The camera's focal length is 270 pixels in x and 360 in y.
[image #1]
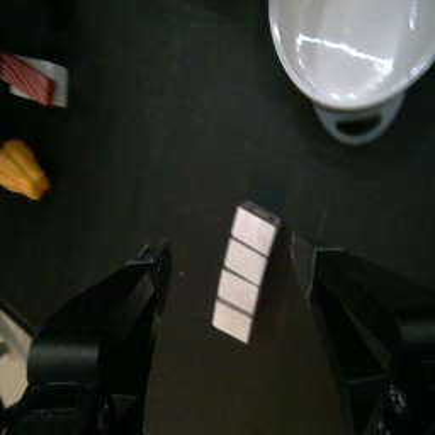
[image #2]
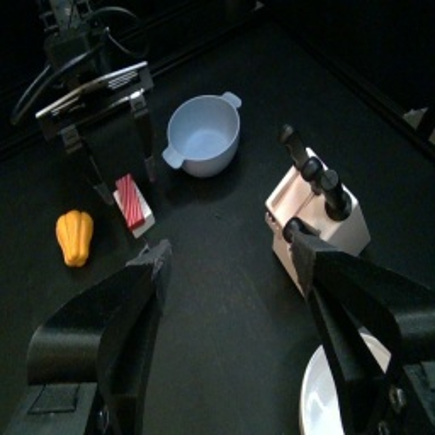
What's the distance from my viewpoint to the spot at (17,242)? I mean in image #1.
Maybe 41.0 centimetres.
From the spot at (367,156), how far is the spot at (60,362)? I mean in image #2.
Just about 47.2 centimetres.
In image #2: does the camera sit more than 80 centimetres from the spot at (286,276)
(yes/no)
no
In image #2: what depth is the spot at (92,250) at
Its depth is about 40.7 centimetres.
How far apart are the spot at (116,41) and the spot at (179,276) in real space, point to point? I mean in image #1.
~21.4 centimetres
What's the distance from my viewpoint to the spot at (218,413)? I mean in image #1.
30.7 centimetres from the camera.
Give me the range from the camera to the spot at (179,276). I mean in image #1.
It's 30.6 centimetres away.
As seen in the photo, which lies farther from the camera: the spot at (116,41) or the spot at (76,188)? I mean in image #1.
The spot at (76,188) lies farther out.
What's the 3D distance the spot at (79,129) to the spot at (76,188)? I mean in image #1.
Approximately 5.6 centimetres.
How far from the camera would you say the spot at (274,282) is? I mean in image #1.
26.7 centimetres.
